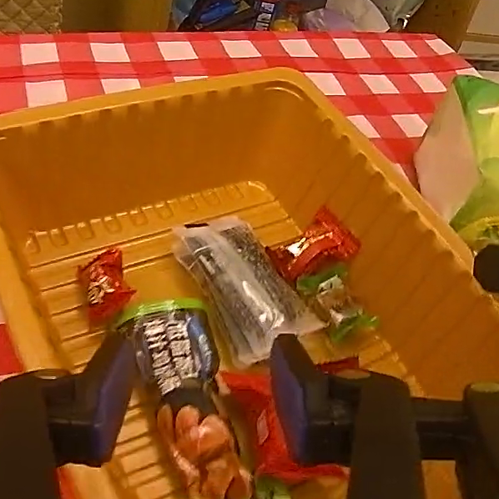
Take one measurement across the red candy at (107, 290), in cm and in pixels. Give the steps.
Physical size ≈ 3.1 cm
Edge pixels: (95, 256), (116, 314)
Apparent size = √((116 - 95)² + (314 - 256)²) = 62 px
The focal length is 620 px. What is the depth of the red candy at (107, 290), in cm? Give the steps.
Distance = focal length × physical size / apparent size = 620 × 3.1 / 62 = 31.0 cm
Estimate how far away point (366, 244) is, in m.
0.336
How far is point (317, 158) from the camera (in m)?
0.361
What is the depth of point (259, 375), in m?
0.284
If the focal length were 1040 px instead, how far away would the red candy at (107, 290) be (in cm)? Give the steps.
Distance = focal length × physical size / apparent size = 1040 × 3.1 / 62 = 52.0 cm
